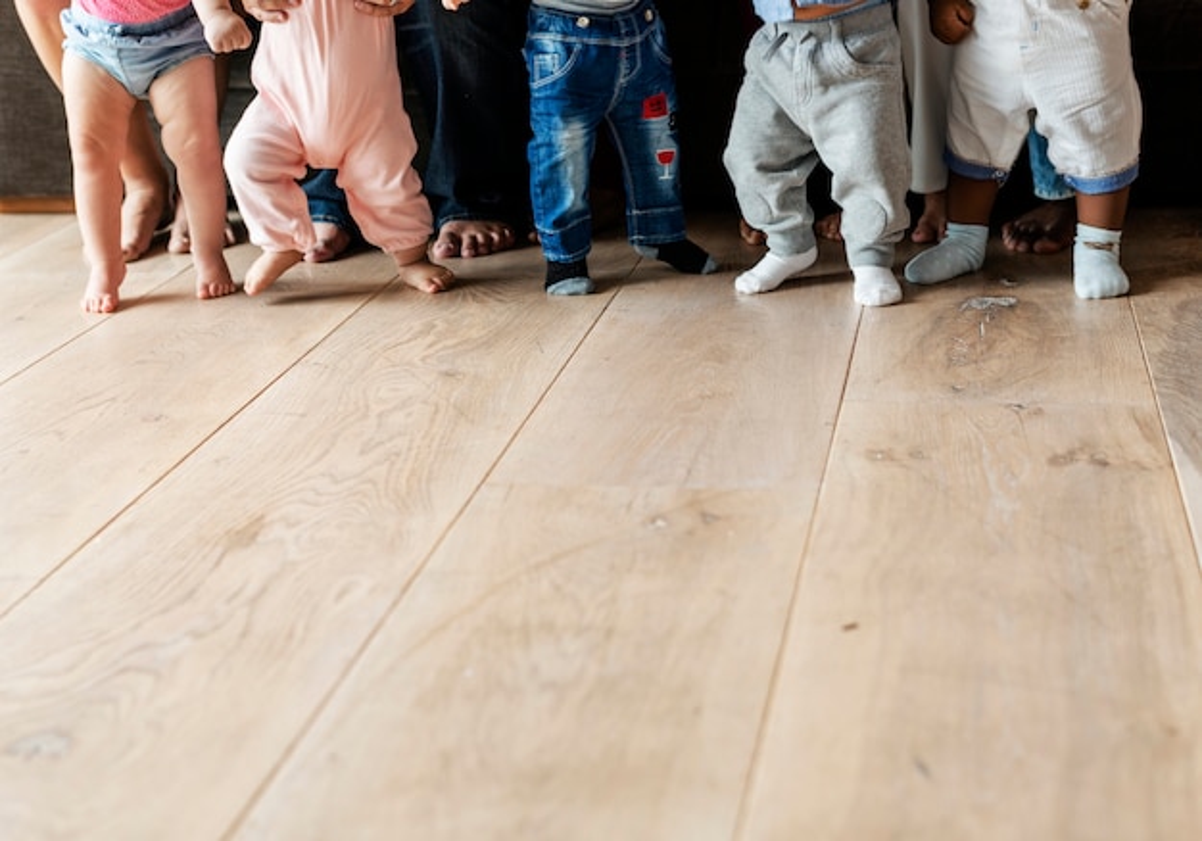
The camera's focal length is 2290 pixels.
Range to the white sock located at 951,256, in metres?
2.799 metres
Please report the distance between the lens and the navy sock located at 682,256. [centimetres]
286.9 centimetres
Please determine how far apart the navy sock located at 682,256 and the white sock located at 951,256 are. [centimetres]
33.4 centimetres
